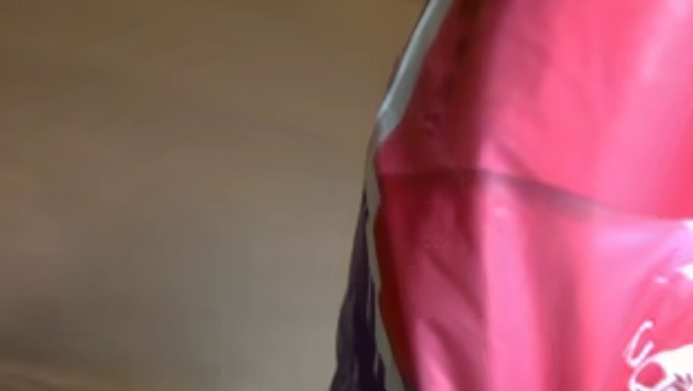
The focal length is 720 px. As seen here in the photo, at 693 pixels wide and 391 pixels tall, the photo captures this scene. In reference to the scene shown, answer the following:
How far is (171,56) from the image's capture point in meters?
0.578

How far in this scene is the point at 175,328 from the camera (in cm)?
51.6

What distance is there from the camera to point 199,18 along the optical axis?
0.595 metres

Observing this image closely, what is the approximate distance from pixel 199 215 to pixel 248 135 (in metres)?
0.074

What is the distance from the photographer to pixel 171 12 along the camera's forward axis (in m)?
0.590

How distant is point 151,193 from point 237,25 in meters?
0.157

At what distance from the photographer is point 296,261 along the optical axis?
55.8cm

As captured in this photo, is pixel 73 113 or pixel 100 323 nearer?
pixel 100 323

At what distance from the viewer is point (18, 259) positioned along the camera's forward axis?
1.639ft

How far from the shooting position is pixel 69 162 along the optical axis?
1.739ft

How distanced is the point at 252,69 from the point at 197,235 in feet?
0.471

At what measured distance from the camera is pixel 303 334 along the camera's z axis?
1.775ft

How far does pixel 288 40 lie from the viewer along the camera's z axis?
61.5cm

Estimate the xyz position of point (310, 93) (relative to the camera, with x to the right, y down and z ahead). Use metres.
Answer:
(-0.027, -0.083, 0.607)

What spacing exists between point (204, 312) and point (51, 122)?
6.48 inches

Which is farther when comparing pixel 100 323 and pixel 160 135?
pixel 160 135

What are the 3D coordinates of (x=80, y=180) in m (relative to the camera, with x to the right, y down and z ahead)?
(-0.176, -0.010, 0.528)

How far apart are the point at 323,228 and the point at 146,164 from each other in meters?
0.134

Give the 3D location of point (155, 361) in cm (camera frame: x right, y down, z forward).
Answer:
(-12.4, 11.1, 50.5)

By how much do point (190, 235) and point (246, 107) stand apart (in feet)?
0.368

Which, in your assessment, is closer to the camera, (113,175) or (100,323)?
(100,323)
